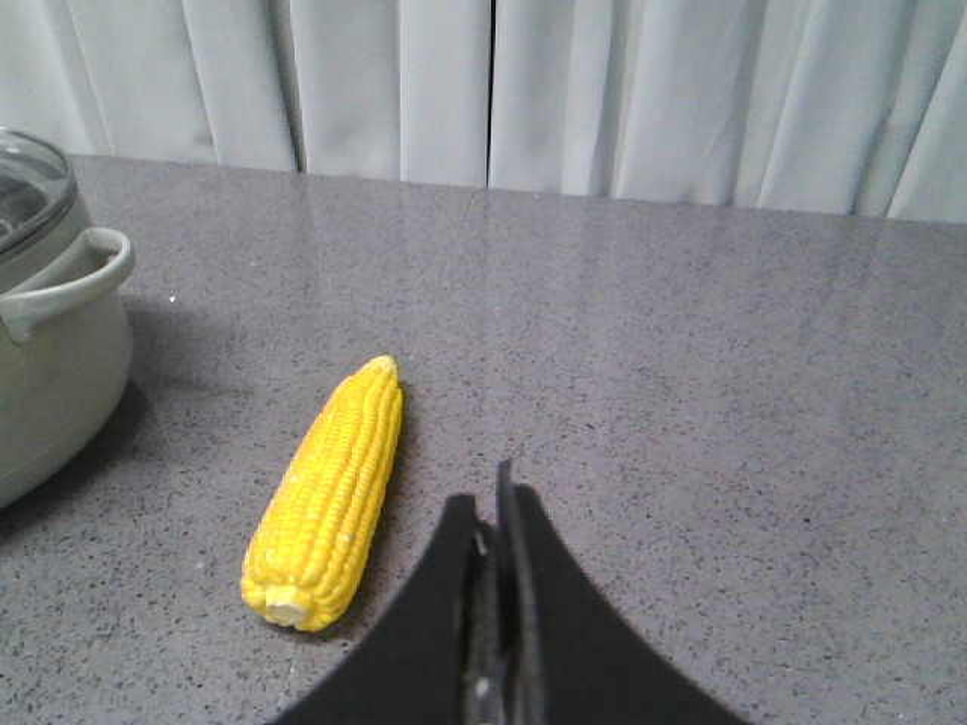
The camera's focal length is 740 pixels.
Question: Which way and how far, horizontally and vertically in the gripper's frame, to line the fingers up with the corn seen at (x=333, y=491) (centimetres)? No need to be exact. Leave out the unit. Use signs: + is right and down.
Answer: -7, 11

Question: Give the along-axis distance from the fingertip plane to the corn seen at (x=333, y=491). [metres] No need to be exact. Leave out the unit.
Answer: 0.20

